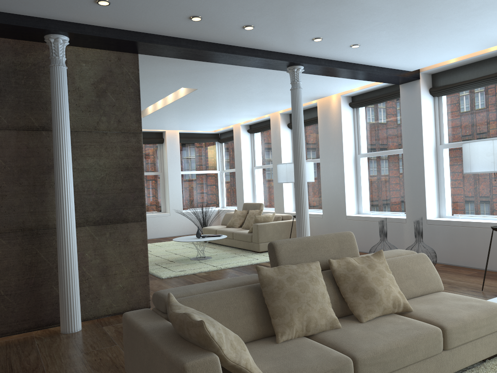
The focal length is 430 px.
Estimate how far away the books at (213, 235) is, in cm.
826.0
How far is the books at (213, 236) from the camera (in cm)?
823.5
